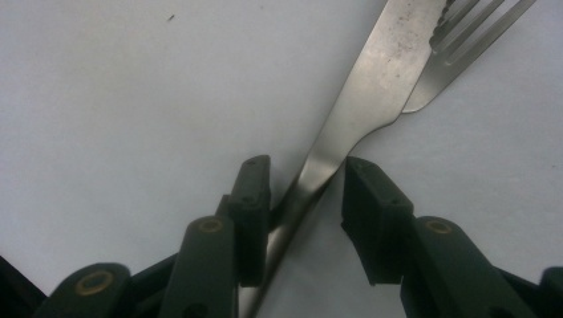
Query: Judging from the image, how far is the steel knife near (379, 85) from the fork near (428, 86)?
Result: 23 mm
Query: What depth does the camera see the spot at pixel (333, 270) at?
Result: 113 mm
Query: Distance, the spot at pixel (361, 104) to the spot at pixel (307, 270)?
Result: 67 mm
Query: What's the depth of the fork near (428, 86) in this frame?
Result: 104 mm
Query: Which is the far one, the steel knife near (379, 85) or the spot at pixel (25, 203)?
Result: the spot at pixel (25, 203)
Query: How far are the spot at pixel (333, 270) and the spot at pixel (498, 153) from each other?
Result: 74 mm
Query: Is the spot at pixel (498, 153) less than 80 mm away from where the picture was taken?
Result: no
